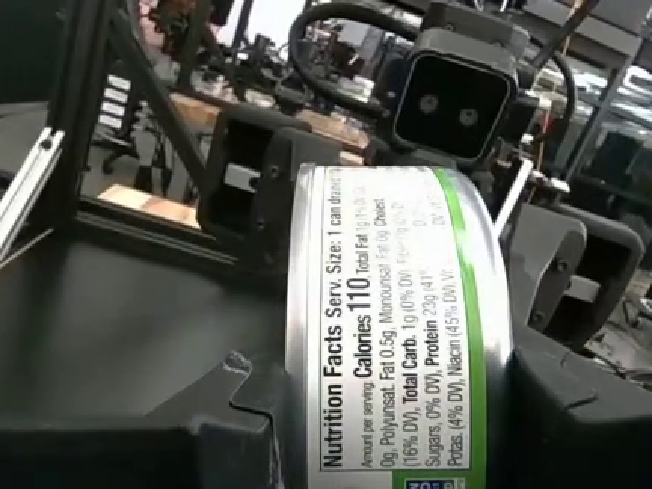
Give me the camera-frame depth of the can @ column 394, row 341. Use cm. approx. 7.1 centimetres
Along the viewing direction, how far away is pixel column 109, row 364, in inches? approx. 14.8 inches
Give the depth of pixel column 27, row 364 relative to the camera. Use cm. approx. 35.1 centimetres
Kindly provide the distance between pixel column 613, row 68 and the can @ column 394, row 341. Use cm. approx. 480.5 centimetres
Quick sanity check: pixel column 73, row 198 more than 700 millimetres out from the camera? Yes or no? no
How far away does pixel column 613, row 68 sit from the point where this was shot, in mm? approx. 3950 millimetres
